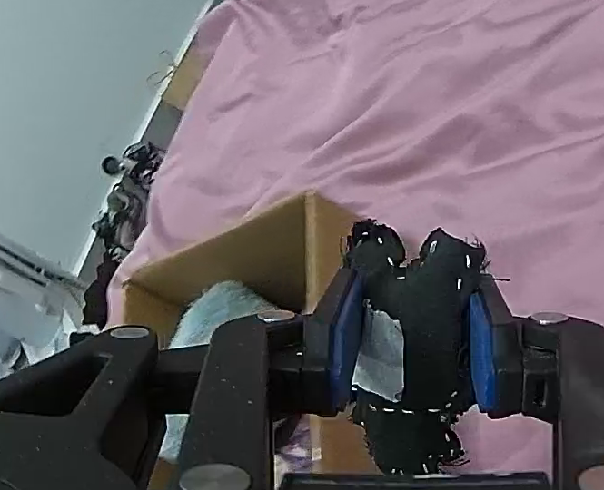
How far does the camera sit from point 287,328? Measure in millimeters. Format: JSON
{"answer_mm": 104}
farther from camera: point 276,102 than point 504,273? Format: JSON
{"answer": true}
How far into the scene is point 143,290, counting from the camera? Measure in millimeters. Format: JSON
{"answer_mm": 390}
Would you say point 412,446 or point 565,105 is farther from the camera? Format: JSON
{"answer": "point 565,105"}
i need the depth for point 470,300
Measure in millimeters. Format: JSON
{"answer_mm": 127}
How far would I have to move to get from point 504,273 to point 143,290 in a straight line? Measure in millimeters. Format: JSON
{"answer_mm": 203}
